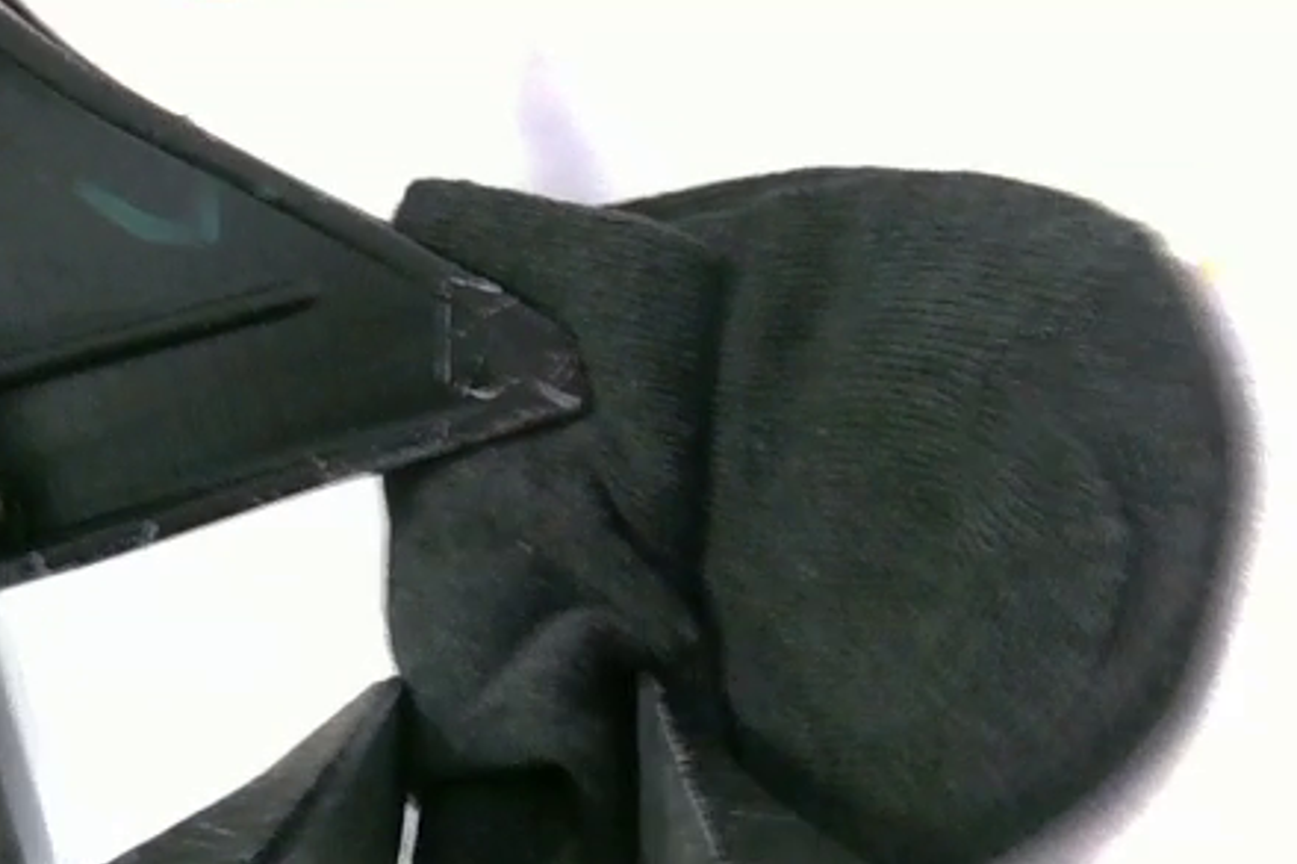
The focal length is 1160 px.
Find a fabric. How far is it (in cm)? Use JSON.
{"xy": [894, 493], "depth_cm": 12.8}
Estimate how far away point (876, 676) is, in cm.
12.8
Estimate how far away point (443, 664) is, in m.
0.14
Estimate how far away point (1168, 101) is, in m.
0.12
